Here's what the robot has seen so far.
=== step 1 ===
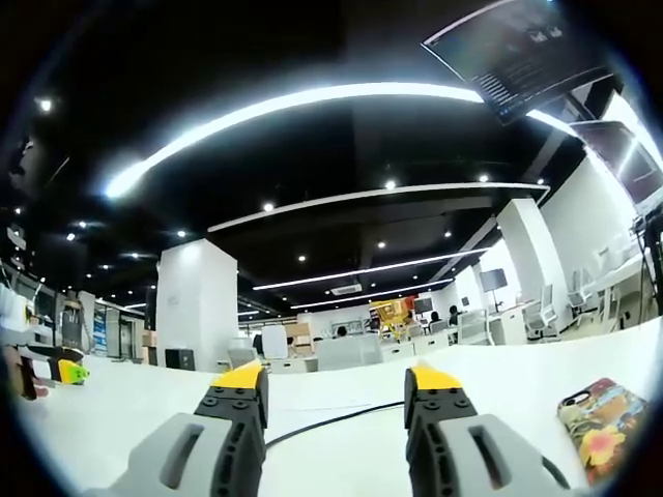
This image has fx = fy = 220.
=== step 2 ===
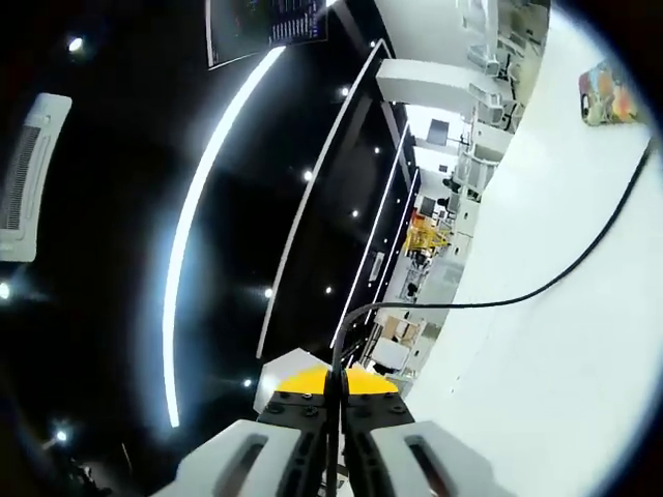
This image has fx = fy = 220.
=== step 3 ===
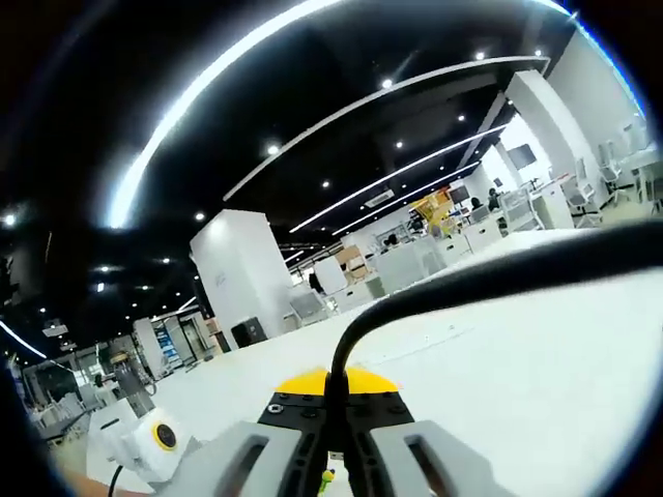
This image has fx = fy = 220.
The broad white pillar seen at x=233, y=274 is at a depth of 2.82m.
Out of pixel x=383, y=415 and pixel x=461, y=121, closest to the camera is pixel x=383, y=415.
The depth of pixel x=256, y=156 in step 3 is 2.74m.
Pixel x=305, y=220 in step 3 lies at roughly 5.63m from the camera.
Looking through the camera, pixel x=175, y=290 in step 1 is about 2.56m away.
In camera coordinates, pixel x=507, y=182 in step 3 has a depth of 4.51m.
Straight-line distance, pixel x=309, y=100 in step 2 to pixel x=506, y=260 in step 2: 3.18m.
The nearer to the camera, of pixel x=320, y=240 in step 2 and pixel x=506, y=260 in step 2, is pixel x=506, y=260 in step 2.
